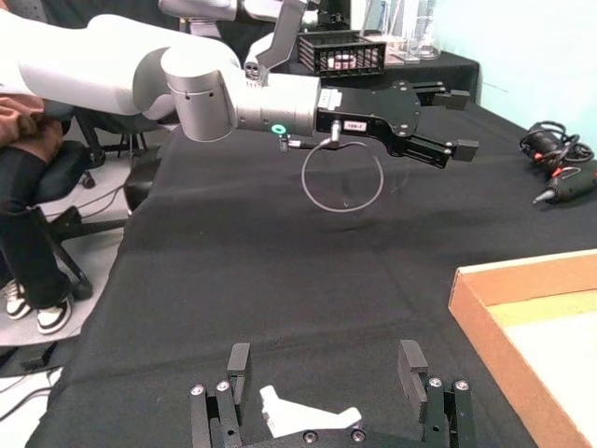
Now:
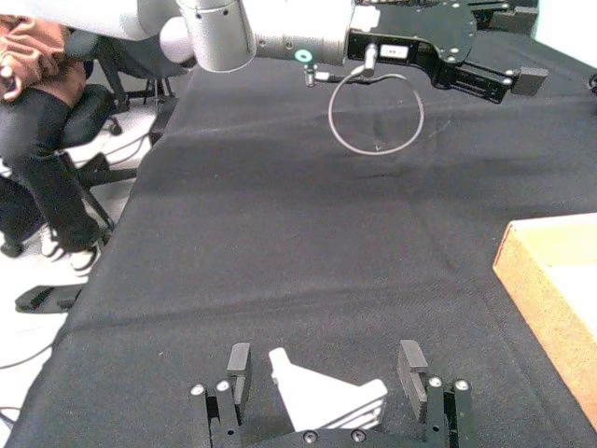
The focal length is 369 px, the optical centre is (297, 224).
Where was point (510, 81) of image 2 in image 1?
[450, 151]
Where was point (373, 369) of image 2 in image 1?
[350, 401]
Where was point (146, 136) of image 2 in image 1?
[121, 188]
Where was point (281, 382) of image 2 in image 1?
[271, 414]
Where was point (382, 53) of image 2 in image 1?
[346, 127]
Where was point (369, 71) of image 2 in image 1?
[335, 142]
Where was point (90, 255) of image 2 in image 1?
[59, 311]
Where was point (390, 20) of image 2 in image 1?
[350, 100]
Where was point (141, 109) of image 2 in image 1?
[115, 162]
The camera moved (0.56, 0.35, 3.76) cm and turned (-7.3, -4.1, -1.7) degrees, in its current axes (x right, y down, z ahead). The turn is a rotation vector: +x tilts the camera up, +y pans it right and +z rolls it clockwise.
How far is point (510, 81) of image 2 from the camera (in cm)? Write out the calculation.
Same point in image 1: (450, 151)
Lens distortion: small
With the camera's turn undone = (450, 151) rotated by (7.3, 4.1, 1.7) degrees = (491, 103)
Parallax in y = 103 - 81 = 22 px
Pixels from centre = 103 - 224 = -121 px
Depth = (focal length * move down - pixels from centre * move ahead) / parallax = (369 * 0.35 - (-121) * 3.76) / 22 = (129.15 - (-454.96)) / 22 = 584.11 / 22 = 26.6 cm
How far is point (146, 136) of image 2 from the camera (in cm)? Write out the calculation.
Same point in image 1: (121, 188)
Lens distortion: small
With the camera's turn undone = (121, 188) rotated by (7.3, 4.1, 1.7) degrees = (151, 137)
Parallax in x = 151 - 146 = 5 px, too small to triangulate
Depth ≈ 198.3 cm
